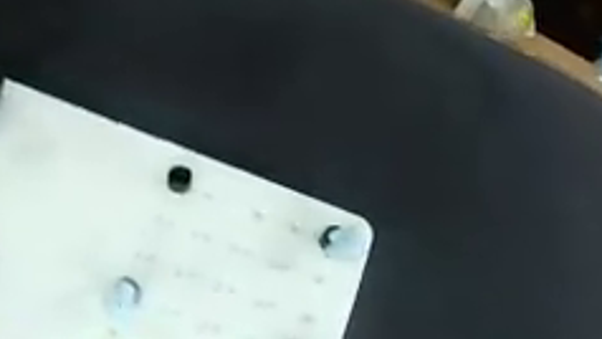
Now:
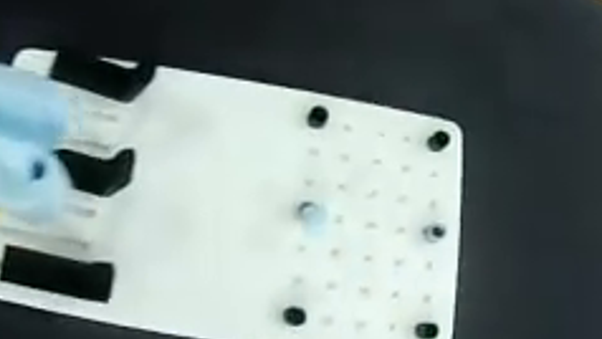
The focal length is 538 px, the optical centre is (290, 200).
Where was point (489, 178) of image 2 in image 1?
[395, 298]
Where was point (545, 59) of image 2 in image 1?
[510, 156]
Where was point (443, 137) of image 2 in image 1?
[338, 236]
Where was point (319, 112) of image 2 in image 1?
[182, 174]
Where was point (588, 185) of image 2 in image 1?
[539, 323]
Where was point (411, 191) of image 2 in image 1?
[279, 295]
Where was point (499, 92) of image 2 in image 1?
[437, 187]
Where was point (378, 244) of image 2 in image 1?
out of view
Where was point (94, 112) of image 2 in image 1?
out of view
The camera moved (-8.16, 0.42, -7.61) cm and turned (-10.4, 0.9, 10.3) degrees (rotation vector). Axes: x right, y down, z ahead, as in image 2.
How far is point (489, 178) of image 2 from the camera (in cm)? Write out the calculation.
Same point in image 1: (395, 298)
Lens distortion: too large to triangulate
Estimated depth ≈ 34.8 cm
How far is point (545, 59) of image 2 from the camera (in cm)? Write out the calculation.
Same point in image 1: (510, 156)
Lens distortion: too large to triangulate
Estimated depth ≈ 38.5 cm
